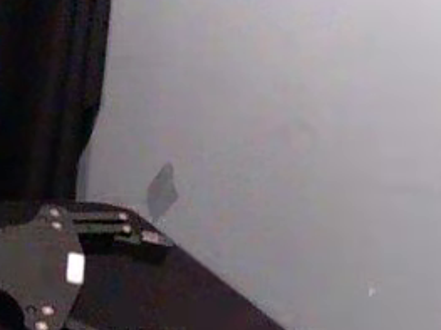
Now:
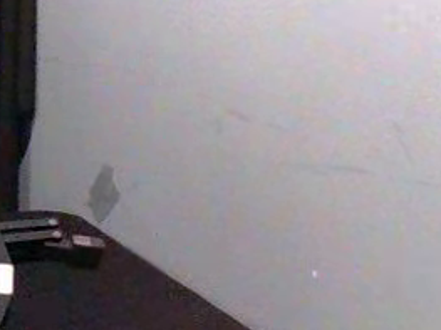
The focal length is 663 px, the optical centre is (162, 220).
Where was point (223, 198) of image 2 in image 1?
[284, 207]
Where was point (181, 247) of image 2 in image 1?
[236, 252]
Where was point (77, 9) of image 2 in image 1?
[152, 8]
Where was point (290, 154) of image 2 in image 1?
[357, 169]
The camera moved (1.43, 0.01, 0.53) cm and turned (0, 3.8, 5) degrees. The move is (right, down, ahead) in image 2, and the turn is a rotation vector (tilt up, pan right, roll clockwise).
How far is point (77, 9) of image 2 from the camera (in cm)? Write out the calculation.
Same point in image 1: (152, 8)
Lens distortion: small
Corrected for the turn = (152, 8) rotated by (0, -3.8, -5) degrees = (89, 11)
Disparity in x = 89 - 77 = 12 px
Pixels from centre = 89 - 162 = -73 px
Depth = (focal length · move right - pixels from centre · move ahead) / disparity = (663 · 1.43 - (-73) · 0.53) / 12 = (948.09 - (-38.69)) / 12 = 986.78 / 12 = 82.2 cm
